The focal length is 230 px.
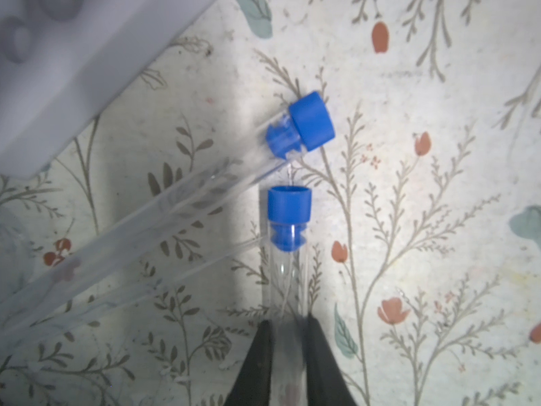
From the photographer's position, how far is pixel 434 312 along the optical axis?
0.284 ft

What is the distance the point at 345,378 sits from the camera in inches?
3.82

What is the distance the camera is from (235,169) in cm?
8.9

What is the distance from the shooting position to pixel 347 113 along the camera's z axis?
79 mm

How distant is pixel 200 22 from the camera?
82 millimetres

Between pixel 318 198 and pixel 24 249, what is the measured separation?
0.427ft

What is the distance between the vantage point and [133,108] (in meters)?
0.091

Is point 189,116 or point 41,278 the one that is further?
point 41,278

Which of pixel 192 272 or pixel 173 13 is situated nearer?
pixel 173 13

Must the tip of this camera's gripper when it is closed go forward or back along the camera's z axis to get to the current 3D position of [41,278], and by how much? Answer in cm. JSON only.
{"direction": "forward", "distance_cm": 1.7}

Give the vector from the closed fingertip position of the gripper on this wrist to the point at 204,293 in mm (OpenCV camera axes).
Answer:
(-35, -15, 6)

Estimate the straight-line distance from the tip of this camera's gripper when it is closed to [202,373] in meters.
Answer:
0.046

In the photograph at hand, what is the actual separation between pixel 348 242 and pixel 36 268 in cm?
13.7

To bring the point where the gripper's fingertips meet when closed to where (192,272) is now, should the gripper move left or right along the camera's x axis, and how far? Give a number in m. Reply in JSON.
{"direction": "left", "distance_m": 0.039}

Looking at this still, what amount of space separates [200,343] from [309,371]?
0.054 metres

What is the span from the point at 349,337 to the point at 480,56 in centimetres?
10.7

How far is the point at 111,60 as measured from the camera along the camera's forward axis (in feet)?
0.265

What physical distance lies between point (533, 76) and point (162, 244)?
0.146 m

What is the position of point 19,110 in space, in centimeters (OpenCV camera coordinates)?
(-8.5, -3.0, 8.5)

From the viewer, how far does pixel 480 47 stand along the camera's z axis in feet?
0.227

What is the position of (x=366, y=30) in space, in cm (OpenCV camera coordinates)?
(3.2, -5.4, 7.4)

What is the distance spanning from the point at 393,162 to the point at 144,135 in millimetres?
94

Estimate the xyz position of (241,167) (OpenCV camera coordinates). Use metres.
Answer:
(-0.011, -0.013, 0.088)

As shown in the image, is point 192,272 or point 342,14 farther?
point 192,272

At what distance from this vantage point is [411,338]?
90mm
